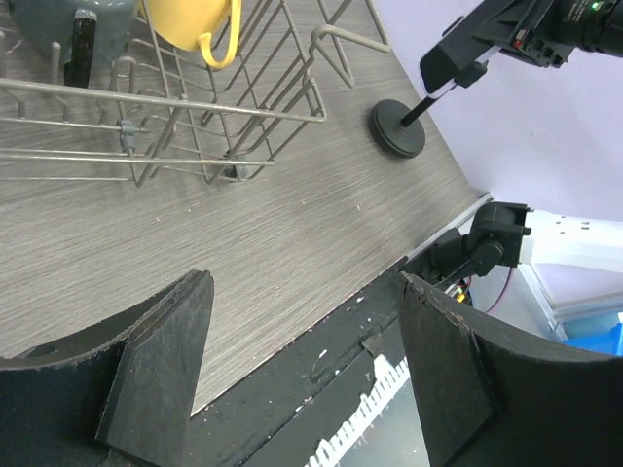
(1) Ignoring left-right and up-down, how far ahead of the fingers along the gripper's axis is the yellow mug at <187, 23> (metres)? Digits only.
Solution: 0.323
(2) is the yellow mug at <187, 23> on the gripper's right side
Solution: no
